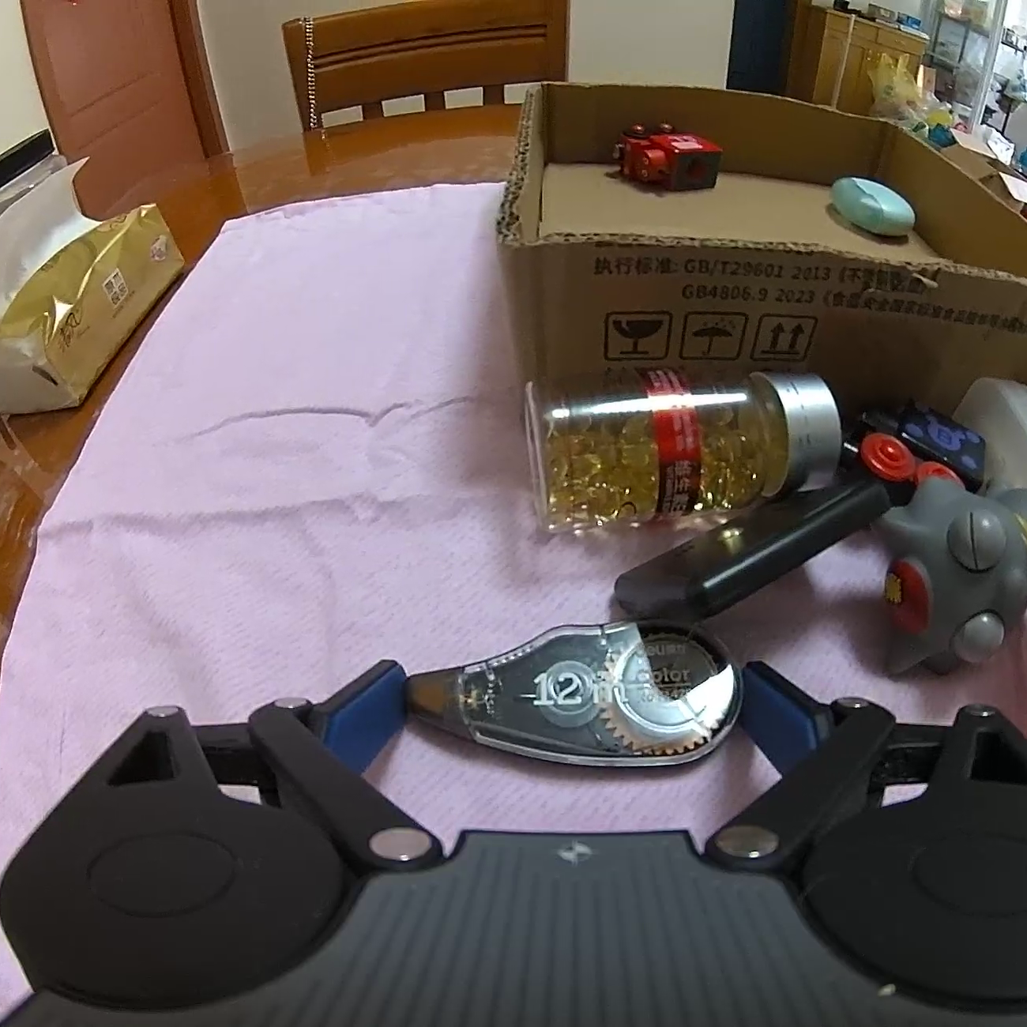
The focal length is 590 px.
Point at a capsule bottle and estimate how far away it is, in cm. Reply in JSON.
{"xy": [684, 451], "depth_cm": 15.3}
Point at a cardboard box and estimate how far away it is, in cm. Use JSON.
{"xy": [779, 301], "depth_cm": 16.0}
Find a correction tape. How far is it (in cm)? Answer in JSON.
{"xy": [581, 692], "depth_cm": 13.8}
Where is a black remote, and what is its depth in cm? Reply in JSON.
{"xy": [747, 554], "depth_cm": 12.5}
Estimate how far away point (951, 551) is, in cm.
13.2
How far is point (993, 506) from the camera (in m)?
0.132
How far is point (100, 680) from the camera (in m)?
0.145
